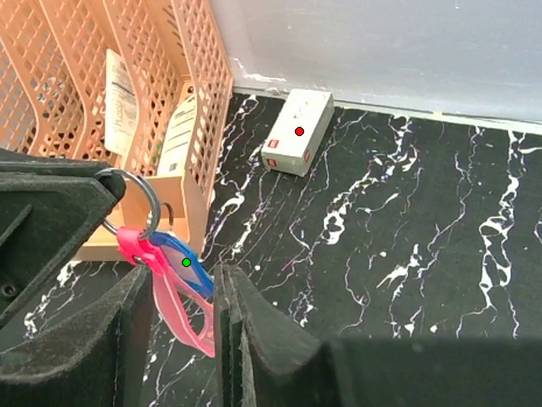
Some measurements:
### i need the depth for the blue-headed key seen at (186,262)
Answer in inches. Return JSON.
{"value_in": 7.3}

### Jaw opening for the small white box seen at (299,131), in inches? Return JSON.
{"value_in": 2.4}

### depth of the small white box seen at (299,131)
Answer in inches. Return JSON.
{"value_in": 22.3}

